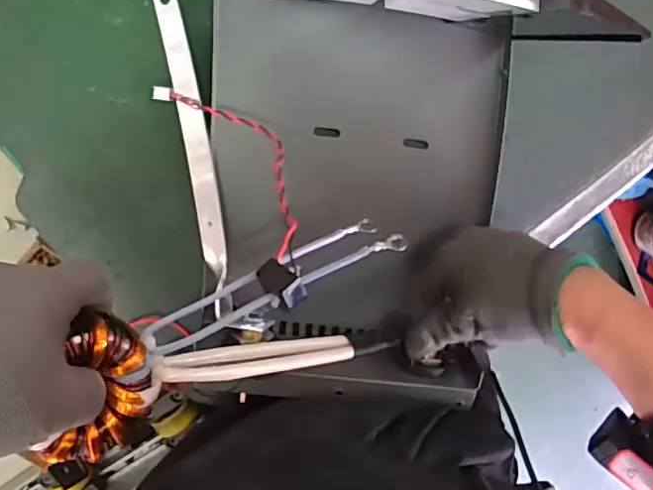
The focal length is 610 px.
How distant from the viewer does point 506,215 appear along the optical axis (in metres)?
0.440

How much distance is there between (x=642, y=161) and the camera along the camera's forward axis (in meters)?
0.449

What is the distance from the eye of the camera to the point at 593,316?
0.325m

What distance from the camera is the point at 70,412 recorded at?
0.233 m

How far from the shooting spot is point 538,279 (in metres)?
0.343

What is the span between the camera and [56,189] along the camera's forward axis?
42.2 centimetres

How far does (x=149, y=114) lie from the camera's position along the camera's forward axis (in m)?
0.410

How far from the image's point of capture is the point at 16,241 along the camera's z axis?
51.5cm
